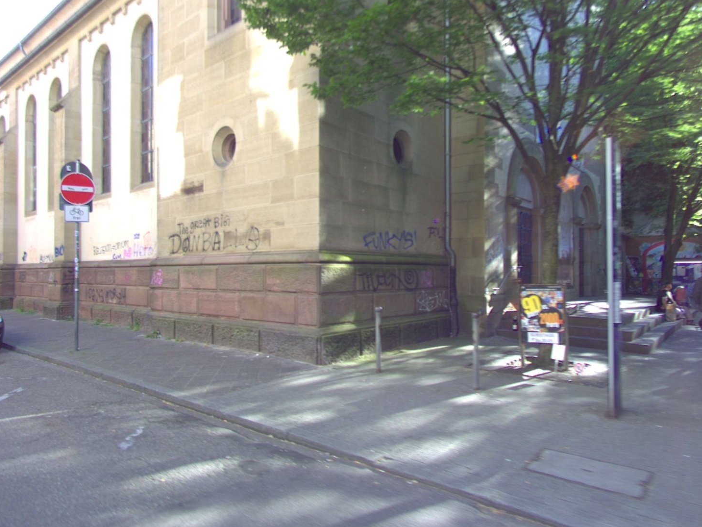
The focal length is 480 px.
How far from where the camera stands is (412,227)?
9753 millimetres

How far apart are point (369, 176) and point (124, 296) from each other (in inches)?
304

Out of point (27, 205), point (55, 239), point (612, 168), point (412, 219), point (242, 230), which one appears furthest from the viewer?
point (27, 205)

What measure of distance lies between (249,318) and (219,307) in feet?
2.94

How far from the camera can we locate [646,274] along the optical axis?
2925cm

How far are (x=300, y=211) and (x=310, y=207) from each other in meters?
0.24

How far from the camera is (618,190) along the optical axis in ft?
16.4

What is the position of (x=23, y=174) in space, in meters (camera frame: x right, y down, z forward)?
(-12.62, -3.33, 17.91)

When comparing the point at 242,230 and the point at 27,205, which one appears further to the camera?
the point at 27,205

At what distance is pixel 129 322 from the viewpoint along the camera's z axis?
1193 cm

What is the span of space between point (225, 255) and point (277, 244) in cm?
147

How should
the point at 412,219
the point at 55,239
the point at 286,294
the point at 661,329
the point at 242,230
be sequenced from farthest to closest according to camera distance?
the point at 55,239, the point at 661,329, the point at 412,219, the point at 242,230, the point at 286,294

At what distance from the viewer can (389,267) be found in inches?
351

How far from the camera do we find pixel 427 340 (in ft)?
31.9

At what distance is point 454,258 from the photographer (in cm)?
1076

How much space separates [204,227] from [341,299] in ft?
11.6

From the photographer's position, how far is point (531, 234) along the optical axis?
44.2ft

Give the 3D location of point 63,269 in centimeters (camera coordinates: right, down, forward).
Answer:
(-862, 19, 1401)

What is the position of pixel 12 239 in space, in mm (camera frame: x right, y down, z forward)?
(-13193, -916, 18108)

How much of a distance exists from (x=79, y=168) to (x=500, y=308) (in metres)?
12.9

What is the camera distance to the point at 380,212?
8909 millimetres

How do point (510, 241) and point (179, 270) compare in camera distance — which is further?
point (510, 241)

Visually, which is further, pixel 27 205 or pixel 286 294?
pixel 27 205
